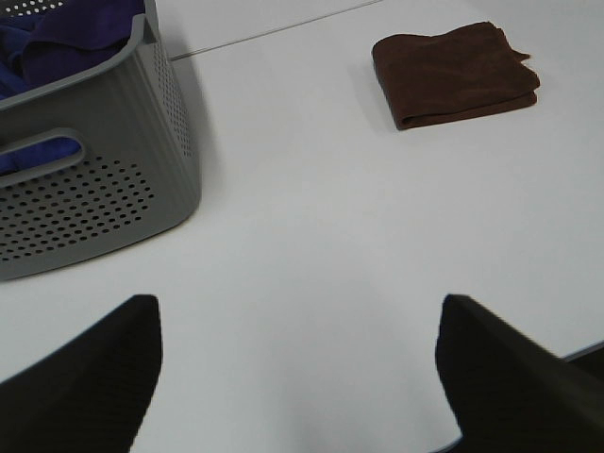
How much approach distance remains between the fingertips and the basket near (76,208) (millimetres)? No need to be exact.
approx. 278 millimeters

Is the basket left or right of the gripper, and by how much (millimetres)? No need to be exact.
left 188 millimeters

